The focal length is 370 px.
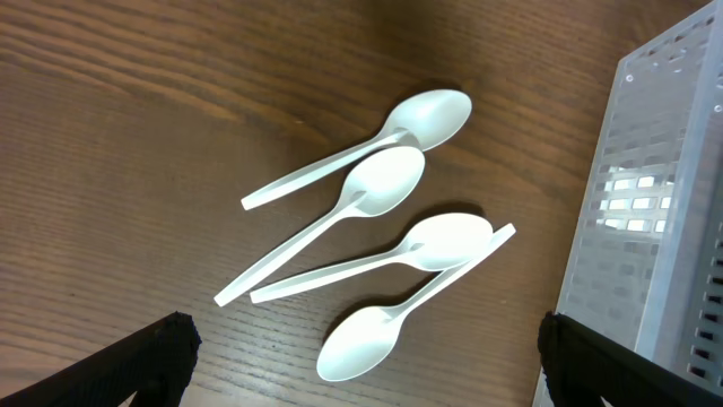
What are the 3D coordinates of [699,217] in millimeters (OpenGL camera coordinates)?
(256, -10, -276)

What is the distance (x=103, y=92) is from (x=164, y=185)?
0.073m

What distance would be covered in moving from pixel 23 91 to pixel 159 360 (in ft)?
0.844

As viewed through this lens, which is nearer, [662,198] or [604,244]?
[662,198]

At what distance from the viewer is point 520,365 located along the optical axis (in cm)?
26.8

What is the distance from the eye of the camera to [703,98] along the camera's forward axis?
189 millimetres

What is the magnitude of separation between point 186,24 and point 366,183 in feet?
0.533

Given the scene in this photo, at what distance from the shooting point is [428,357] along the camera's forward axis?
0.261 m

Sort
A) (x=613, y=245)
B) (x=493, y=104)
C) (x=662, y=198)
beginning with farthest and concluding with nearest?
(x=493, y=104)
(x=613, y=245)
(x=662, y=198)

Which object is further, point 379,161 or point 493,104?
point 493,104

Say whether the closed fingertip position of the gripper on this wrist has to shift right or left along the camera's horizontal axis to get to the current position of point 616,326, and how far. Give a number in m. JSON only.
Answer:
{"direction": "right", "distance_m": 0.146}

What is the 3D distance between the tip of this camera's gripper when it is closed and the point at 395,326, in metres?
0.164

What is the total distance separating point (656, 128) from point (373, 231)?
7.35 inches

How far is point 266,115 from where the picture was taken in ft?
0.823

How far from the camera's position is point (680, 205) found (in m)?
0.187

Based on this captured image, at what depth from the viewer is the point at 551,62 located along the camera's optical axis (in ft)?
0.901

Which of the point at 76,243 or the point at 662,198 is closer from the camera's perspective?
the point at 662,198

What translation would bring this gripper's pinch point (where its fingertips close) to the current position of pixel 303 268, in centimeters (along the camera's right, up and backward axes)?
(-4.0, -1.0, -15.7)

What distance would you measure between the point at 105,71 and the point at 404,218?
22.4cm

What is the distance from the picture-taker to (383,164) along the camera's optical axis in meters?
0.247

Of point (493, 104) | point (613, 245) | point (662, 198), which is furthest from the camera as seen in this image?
point (493, 104)

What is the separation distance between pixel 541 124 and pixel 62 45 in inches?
13.18

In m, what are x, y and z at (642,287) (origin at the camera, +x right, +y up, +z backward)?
(0.151, -0.045, -0.197)

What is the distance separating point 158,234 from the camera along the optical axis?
24.2cm

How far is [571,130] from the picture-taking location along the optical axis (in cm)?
27.5

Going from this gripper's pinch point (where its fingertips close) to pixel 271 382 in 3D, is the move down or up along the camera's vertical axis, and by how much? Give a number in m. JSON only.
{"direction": "down", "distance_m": 0.088}

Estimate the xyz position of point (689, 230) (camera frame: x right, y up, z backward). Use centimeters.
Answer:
(24.7, -2.0, -27.4)
